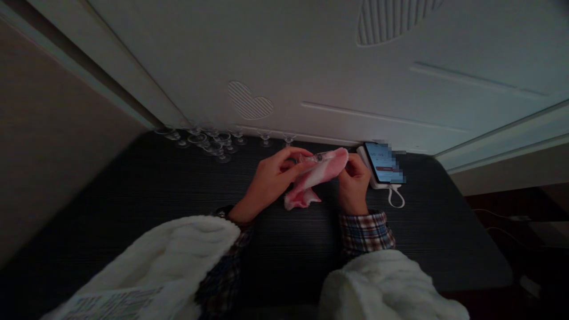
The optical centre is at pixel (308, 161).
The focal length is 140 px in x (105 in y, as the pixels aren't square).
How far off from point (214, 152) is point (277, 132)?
0.136 meters

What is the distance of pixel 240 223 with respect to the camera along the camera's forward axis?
0.591 feet

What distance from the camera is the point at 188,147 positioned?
312 mm

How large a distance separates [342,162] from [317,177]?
49 millimetres

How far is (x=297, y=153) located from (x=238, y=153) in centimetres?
18.0

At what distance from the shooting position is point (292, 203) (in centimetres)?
23.7

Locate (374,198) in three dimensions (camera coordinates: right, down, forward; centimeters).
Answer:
(15.4, 11.5, 32.7)

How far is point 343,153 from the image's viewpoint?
0.216 metres

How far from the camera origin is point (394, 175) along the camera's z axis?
31.8 cm

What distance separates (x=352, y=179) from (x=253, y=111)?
0.256 meters

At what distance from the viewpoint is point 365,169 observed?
0.227 metres

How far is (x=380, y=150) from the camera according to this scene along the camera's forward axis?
35.8cm

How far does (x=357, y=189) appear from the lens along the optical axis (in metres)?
0.220

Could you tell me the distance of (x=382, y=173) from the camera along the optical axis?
1.037ft

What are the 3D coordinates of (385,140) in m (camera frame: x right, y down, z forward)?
(0.199, -0.070, 0.363)

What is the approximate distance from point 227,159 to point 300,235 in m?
0.260

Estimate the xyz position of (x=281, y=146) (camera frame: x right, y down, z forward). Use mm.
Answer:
(-68, -49, 356)
